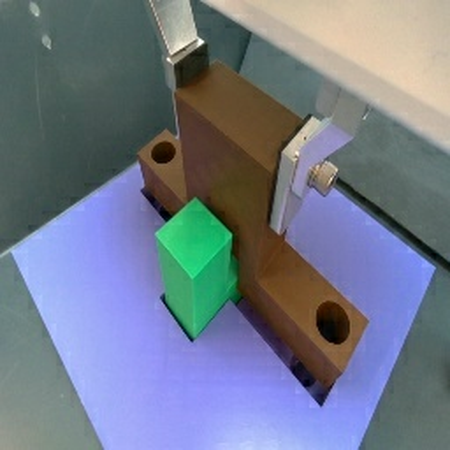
camera to the block at (194, 248) distance pls
I need it in inches. Reply in plain English. Answer: Seen from the camera, the block at (194, 248) lies at a depth of 6 inches.
Would the block at (194, 248) make it through a 2.1 inches-wide passage? (yes/no) Answer: yes
